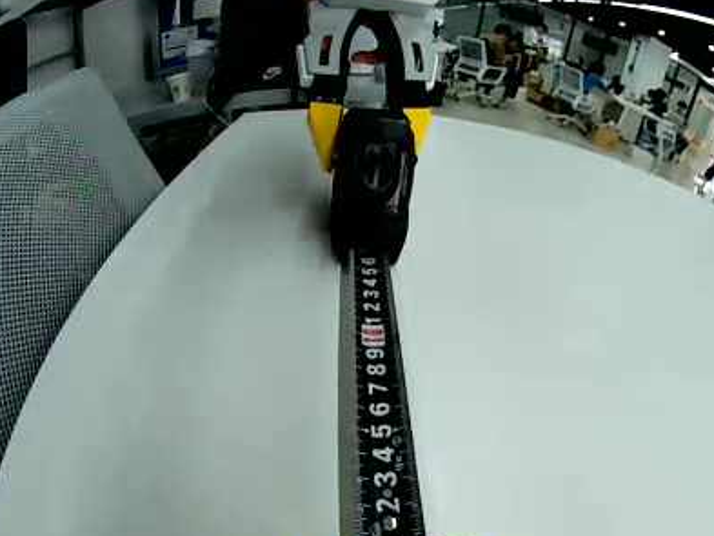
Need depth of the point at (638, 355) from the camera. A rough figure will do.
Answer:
0.19 m.
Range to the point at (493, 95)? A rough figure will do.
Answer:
3.80 m.
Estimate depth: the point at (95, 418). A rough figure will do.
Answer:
0.14 m.
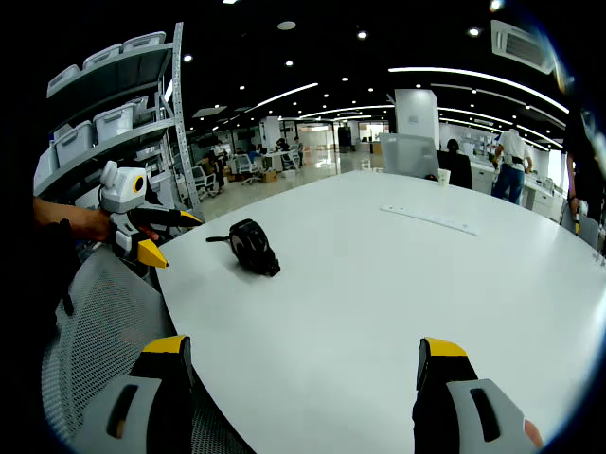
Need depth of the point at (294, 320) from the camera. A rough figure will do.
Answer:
0.25 m.
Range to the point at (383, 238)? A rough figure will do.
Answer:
0.41 m.
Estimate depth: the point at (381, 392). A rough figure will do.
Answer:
0.15 m.
